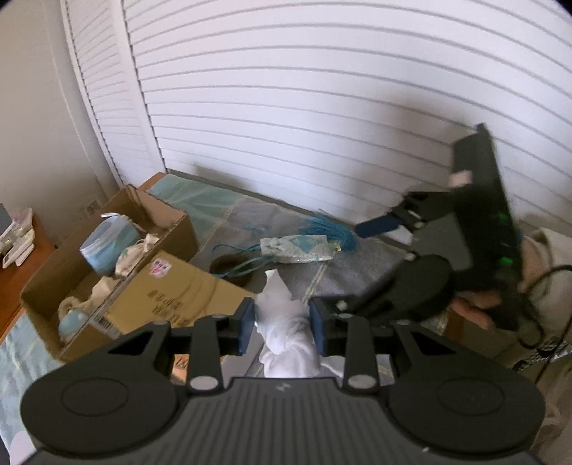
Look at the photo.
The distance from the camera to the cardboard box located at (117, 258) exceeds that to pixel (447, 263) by 5.8 inches.
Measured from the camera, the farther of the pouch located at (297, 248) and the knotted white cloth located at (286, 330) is the pouch.
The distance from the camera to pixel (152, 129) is 17.9 inches.
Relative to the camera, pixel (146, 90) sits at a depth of 15.4 inches.
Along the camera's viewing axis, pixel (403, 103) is 8.6 inches out.
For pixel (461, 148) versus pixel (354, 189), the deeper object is pixel (354, 189).
